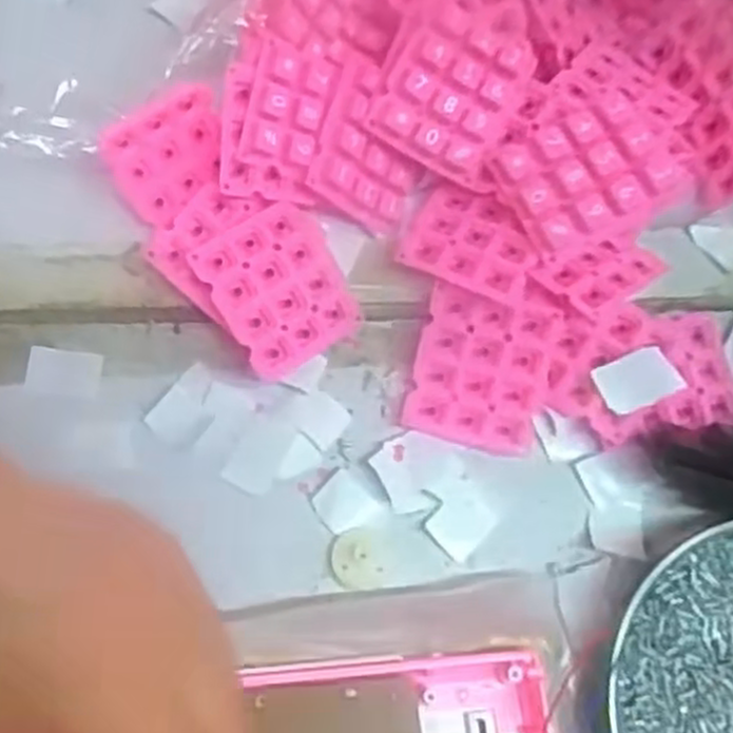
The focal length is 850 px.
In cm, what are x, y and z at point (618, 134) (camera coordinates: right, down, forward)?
(9.3, -8.7, 33.0)

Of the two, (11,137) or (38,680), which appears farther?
(11,137)

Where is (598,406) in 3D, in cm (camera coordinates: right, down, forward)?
(8.9, 1.5, 34.3)

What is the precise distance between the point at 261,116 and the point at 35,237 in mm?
105

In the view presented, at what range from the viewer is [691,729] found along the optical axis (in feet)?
1.02

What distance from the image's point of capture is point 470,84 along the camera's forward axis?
335 mm

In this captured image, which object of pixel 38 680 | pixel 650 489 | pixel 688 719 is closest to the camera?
pixel 38 680

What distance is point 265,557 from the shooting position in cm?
32.4

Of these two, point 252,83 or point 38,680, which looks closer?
point 38,680

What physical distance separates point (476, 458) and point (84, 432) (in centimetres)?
15.6

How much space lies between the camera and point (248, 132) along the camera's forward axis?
0.33 m

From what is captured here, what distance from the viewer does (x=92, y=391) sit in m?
0.33

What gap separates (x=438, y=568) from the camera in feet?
1.08

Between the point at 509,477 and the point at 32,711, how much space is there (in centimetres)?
20.9

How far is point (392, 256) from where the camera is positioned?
349 millimetres

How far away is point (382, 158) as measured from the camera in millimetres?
346

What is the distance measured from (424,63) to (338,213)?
6.7cm

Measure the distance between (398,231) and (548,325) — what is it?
7.2 centimetres

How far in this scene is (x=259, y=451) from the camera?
0.33 metres

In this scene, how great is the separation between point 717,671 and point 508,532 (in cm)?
8.4

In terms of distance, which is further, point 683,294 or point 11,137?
point 683,294

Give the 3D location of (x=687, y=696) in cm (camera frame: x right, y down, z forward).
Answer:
(11.1, 11.6, 31.4)

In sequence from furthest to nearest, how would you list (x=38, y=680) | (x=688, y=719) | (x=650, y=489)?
(x=650, y=489) → (x=688, y=719) → (x=38, y=680)
